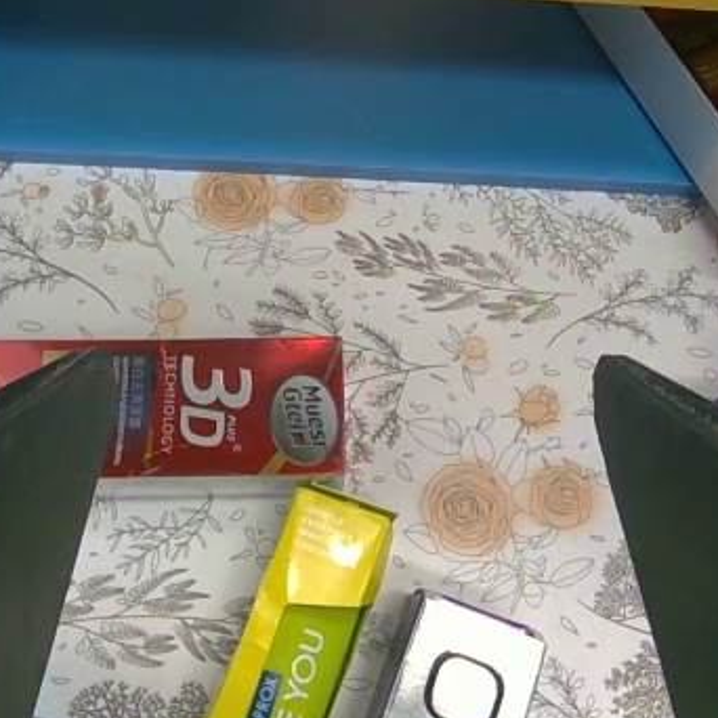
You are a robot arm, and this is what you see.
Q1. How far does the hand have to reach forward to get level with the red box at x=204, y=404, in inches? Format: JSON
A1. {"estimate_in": 3.3}

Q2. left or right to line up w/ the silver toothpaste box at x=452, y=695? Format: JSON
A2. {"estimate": "right"}

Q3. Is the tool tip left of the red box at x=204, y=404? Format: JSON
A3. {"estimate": false}

